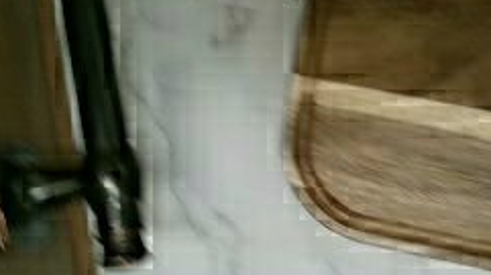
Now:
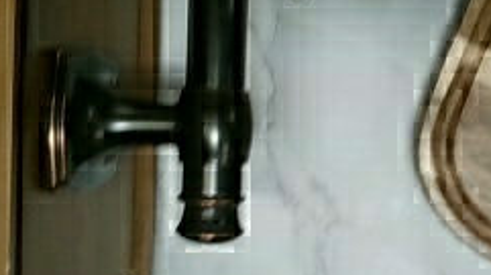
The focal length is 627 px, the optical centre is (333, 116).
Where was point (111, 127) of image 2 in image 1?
[32, 194]
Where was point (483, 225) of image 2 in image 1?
[348, 215]
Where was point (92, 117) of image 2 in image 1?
[21, 194]
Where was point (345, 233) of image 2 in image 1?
[248, 247]
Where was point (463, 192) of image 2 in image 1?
[328, 194]
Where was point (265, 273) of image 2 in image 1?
out of view
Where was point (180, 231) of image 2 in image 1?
[104, 265]
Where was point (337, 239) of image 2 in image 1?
[243, 254]
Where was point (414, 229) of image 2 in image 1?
[300, 231]
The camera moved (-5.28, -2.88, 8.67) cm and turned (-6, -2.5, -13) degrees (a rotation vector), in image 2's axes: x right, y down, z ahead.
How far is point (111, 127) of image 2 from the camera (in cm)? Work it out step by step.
In image 1: (32, 194)
Lens distortion: small
Corrected for the turn = (32, 194) rotated by (6, 2.5, 13) degrees = (63, 63)
Disparity in y = 63 - 127 = -64 px
Pixels from centre = 63 - 116 = -53 px
Depth = (focal length * move down - pixels from centre * move ahead) / disparity = (627 * (-2.88) - (-53) * 8.67) / (-64) = (-1805.76 - (-459.51)) / (-64) = -1346.25 / (-64) = 21.0 cm
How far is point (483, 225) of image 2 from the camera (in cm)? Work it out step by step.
In image 1: (348, 215)
Lens distortion: small
Corrected for the turn = (348, 215) rotated by (6, 2.5, 13) degrees = (360, 153)
Disparity in x = 360 - 483 = -123 px
Pixels from centre = 360 - 333 = 27 px
Depth = (focal length * move right - pixels from centre * move ahead) / disparity = (627 * (-5.28) - 27 * 8.67) / (-123) = (-3310.56 - 234.09) / (-123) = -3544.65 / (-123) = 28.8 cm
